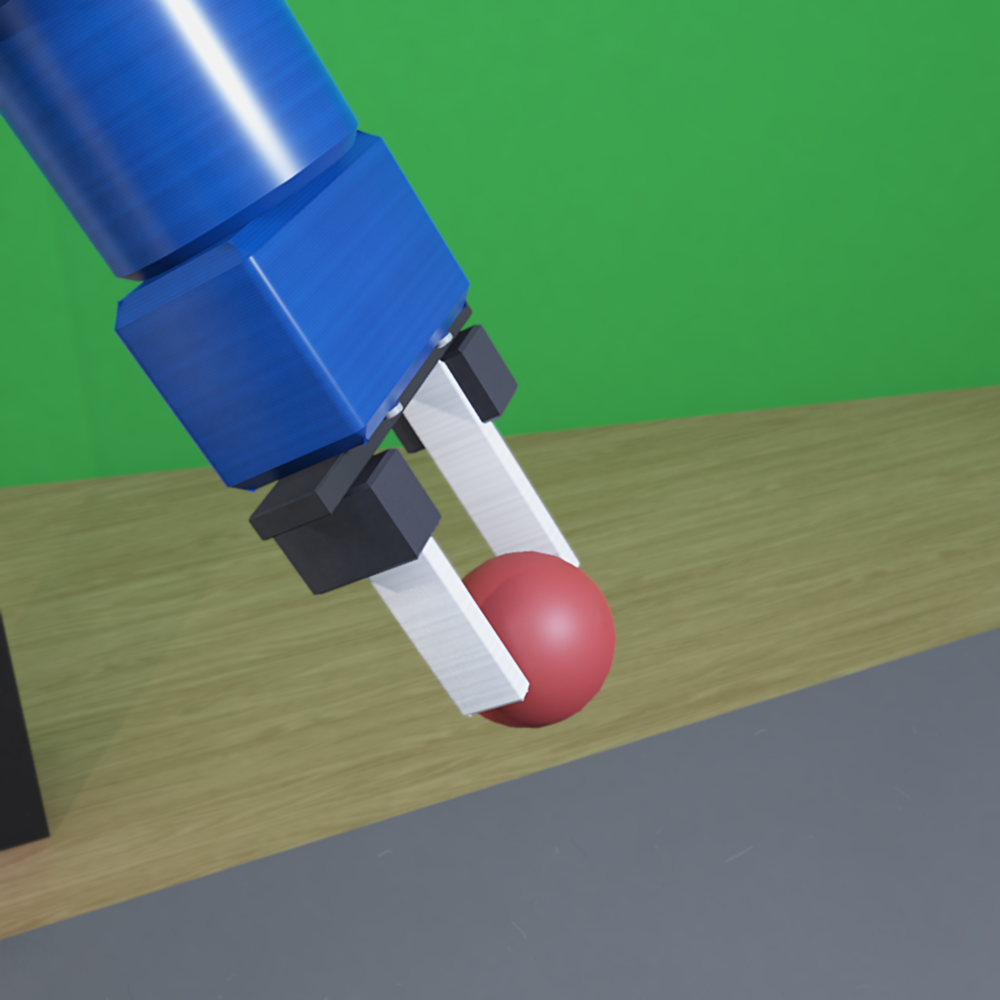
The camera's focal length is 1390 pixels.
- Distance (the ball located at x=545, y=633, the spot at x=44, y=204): 2.47 metres
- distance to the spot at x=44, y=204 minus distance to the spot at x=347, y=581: 2.28 metres
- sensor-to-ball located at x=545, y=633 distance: 0.32 metres
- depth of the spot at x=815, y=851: 0.67 metres
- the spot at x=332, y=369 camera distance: 0.27 metres
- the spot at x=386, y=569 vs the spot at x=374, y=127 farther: the spot at x=374, y=127
